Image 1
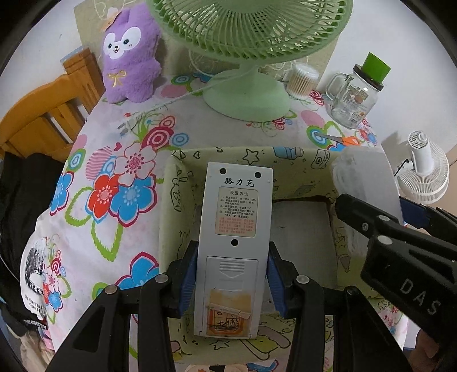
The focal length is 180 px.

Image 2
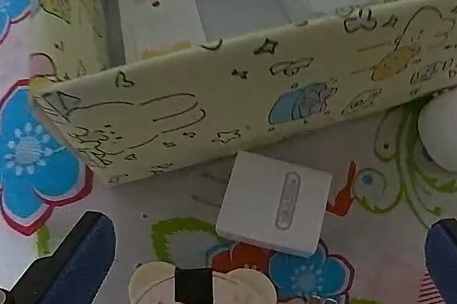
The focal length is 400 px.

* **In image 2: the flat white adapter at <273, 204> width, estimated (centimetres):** 4.5
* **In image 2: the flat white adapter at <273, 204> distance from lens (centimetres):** 17.2
